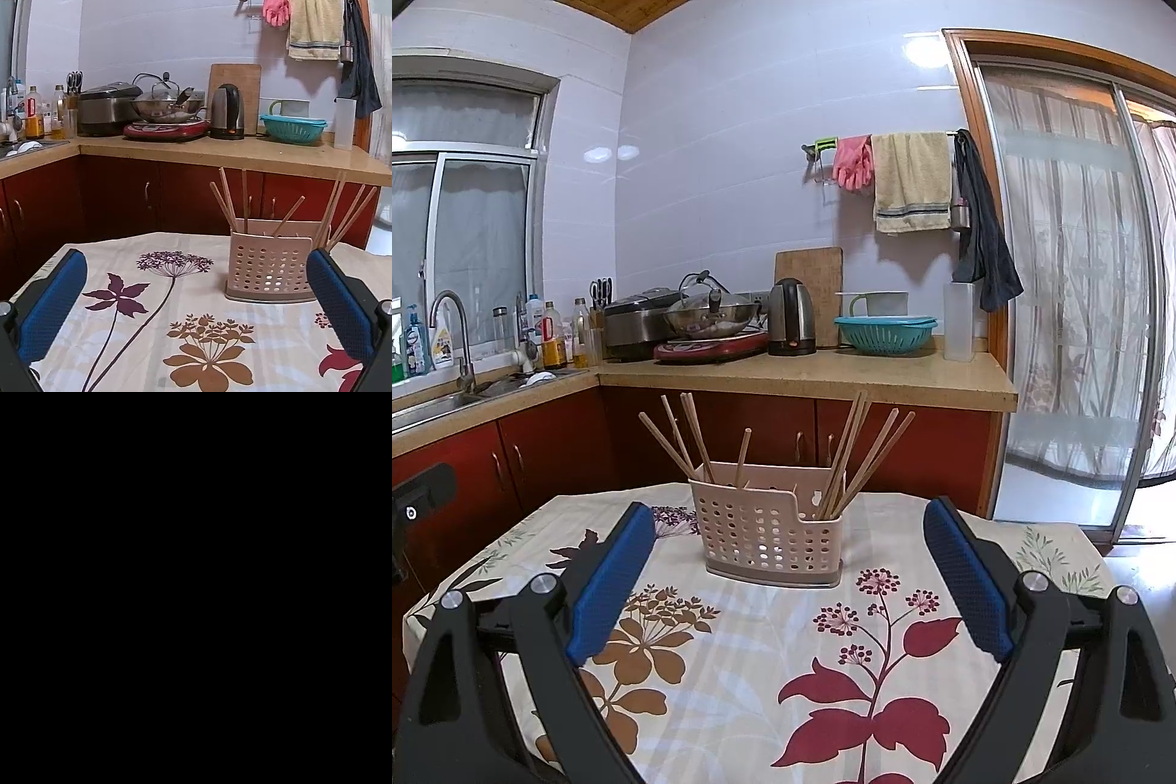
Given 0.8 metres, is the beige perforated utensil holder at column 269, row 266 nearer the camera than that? Yes.
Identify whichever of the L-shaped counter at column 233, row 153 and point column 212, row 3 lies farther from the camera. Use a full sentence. Of the pair the L-shaped counter at column 233, row 153 and point column 212, row 3, the one farther out is point column 212, row 3.
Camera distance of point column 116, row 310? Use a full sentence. The distance from the camera to point column 116, row 310 is 0.437 metres.
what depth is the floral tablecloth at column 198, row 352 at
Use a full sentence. Seen from the camera, the floral tablecloth at column 198, row 352 lies at a depth of 0.361 metres.
